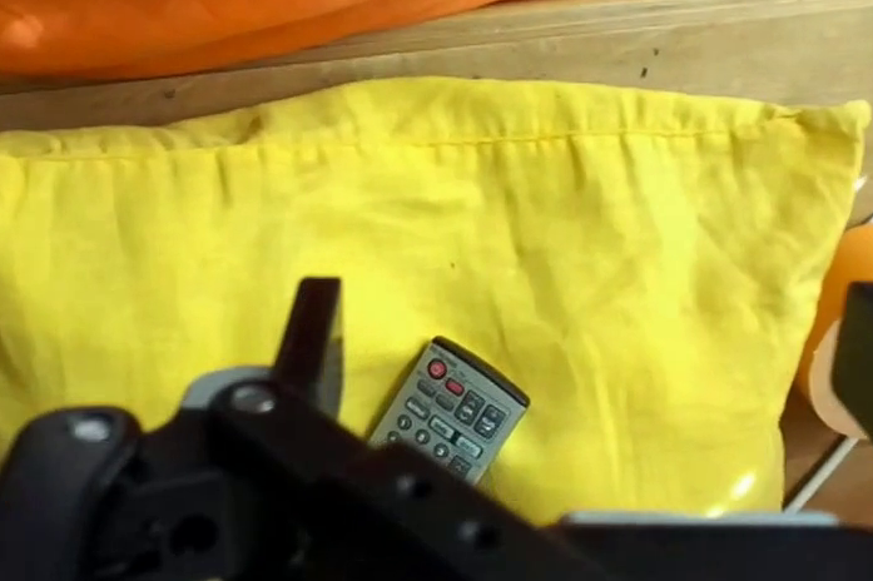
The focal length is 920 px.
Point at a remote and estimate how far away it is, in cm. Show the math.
Pixel: (449, 412)
Endpoints: (401, 385), (499, 448)
Span in pixels = √((499 − 401)² + (448 − 385)²) = 117 px
Physical span ≈ 5.1 cm
Distance = focal length × physical span ÷ span in pixels = 920 × 5.1 ÷ 117 = 40.1 cm
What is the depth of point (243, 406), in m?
0.113
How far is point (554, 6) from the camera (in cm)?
44.7
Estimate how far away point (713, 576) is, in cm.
8.8
